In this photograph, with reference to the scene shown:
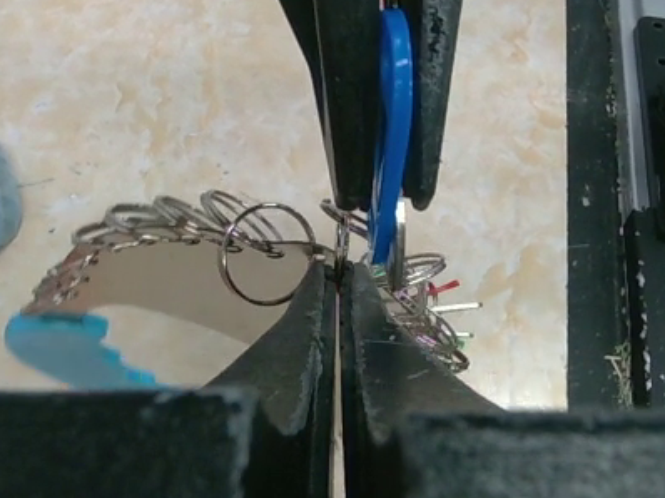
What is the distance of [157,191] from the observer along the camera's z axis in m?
0.406

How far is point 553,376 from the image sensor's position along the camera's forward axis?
0.353 metres

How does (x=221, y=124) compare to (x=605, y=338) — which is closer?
(x=605, y=338)

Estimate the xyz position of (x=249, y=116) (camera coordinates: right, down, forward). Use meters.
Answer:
(-0.056, -0.090, 0.437)

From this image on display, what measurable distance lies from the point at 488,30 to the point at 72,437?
1.643 feet

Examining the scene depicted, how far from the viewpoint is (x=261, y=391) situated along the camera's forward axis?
0.083m

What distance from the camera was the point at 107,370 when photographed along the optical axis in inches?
13.80

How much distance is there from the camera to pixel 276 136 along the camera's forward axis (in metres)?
0.429

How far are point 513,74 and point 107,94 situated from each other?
0.945ft

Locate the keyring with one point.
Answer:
(154, 233)

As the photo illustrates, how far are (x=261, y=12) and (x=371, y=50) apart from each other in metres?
0.427

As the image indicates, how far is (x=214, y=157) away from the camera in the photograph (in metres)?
0.419

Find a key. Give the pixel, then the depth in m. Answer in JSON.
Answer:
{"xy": [391, 121], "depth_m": 0.096}

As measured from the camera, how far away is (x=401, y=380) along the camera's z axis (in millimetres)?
87

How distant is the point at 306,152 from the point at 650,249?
22.0 cm

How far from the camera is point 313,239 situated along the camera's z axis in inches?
15.23

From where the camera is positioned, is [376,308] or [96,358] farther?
[96,358]

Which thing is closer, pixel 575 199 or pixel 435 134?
pixel 435 134

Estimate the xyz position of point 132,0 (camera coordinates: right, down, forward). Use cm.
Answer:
(-15.5, -19.3, 49.3)
